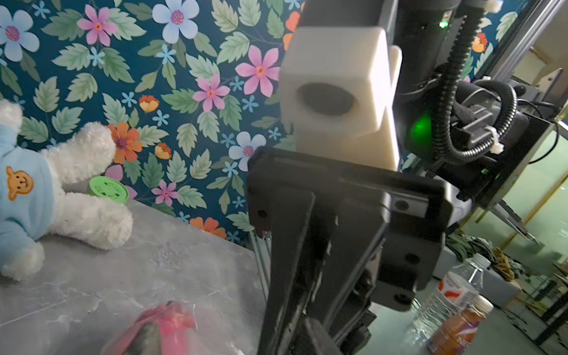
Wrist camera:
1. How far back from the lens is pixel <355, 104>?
11cm.
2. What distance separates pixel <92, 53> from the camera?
54cm.
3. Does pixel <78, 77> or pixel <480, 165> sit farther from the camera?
Pixel <78, 77>.
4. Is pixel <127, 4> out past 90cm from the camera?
No.
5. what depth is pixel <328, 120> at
12cm.
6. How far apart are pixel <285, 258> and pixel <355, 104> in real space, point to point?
7cm.
